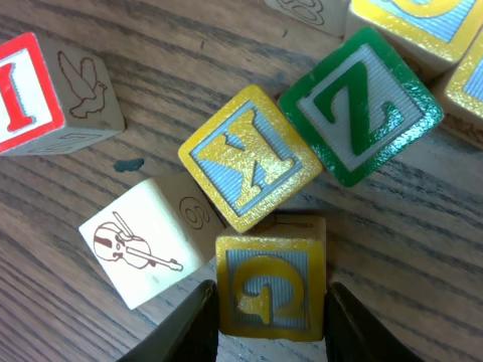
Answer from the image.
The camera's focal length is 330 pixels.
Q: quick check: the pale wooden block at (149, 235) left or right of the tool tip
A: Pretty sure it's left.
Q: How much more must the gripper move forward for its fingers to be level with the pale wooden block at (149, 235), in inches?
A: Approximately 0.3 inches.
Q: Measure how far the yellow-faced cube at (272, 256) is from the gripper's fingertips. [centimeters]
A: Roughly 1.6 centimeters.
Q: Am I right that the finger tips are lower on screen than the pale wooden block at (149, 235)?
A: Yes.
